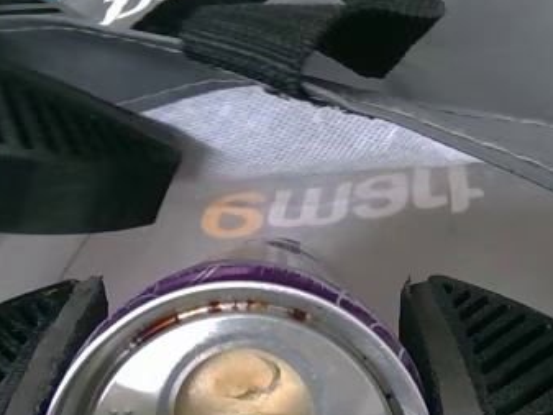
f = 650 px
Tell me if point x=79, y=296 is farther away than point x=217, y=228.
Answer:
no
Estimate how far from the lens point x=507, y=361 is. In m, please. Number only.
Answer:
0.088
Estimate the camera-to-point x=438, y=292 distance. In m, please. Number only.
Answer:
0.109
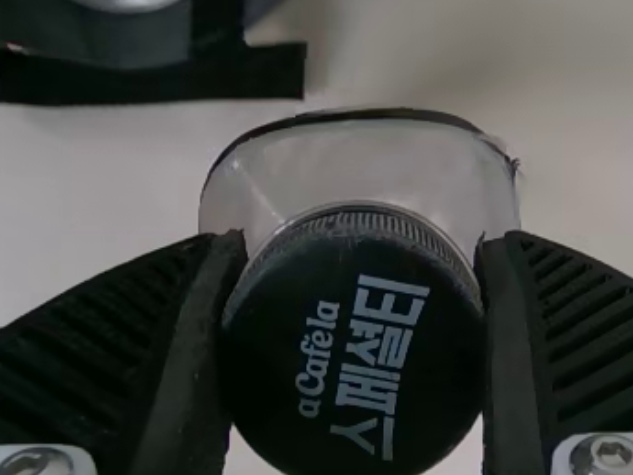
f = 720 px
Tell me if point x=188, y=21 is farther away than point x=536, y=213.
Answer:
no
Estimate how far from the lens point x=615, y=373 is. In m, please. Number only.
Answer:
0.079
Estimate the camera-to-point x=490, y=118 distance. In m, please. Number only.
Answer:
0.328
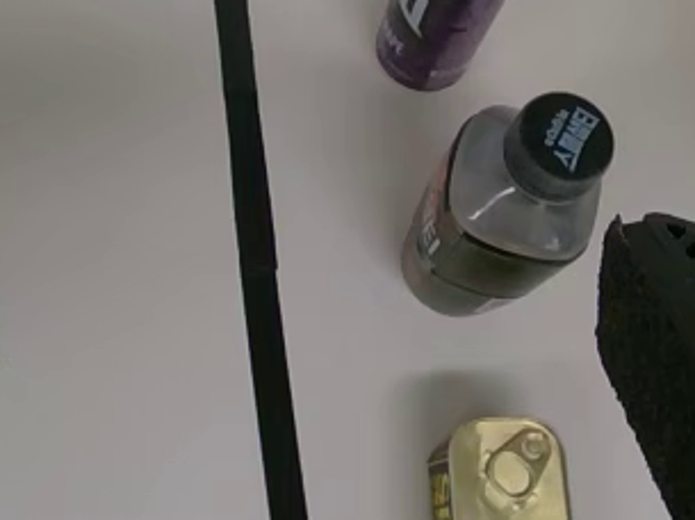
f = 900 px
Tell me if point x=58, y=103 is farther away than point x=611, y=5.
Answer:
no
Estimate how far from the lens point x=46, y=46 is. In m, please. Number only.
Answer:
0.496
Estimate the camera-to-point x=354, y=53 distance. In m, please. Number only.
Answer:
0.524
